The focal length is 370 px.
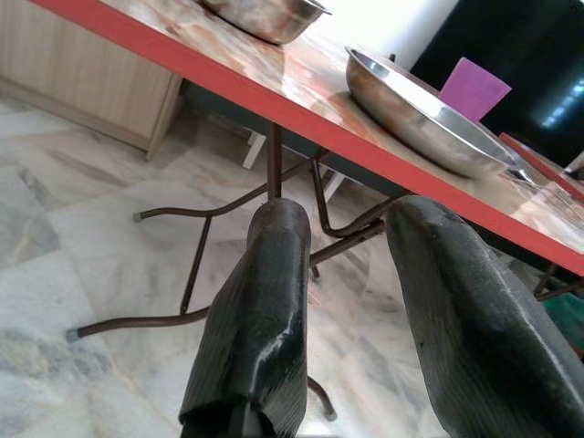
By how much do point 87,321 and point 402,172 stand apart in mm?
791

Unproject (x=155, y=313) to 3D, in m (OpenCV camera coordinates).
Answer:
(-0.332, 0.233, 0.889)

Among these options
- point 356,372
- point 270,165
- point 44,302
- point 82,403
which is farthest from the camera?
point 356,372

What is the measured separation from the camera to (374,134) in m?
0.273

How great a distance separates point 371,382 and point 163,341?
61.0cm

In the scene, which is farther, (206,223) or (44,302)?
(206,223)

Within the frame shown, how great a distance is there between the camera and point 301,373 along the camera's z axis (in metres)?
0.066

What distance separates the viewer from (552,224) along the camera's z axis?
34.8 cm

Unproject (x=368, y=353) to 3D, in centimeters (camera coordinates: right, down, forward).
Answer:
(23.8, 43.1, 116.5)

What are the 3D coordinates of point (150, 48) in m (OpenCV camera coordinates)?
(-0.085, -0.100, 0.216)

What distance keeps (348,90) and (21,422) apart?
2.448 ft

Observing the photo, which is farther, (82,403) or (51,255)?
(51,255)

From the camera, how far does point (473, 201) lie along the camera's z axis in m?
0.281

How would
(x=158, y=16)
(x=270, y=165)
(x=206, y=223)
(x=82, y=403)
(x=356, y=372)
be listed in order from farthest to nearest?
(x=356, y=372)
(x=206, y=223)
(x=82, y=403)
(x=270, y=165)
(x=158, y=16)

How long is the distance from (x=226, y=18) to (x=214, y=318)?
0.988 ft

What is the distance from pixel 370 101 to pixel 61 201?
98.3 cm

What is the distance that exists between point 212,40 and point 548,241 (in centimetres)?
31.1

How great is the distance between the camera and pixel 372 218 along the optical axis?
0.526 m

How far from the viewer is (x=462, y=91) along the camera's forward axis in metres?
0.524

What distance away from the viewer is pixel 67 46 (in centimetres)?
109.4

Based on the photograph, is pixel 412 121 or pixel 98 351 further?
pixel 98 351

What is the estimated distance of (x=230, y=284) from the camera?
2.67 inches

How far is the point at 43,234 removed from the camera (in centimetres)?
89.3
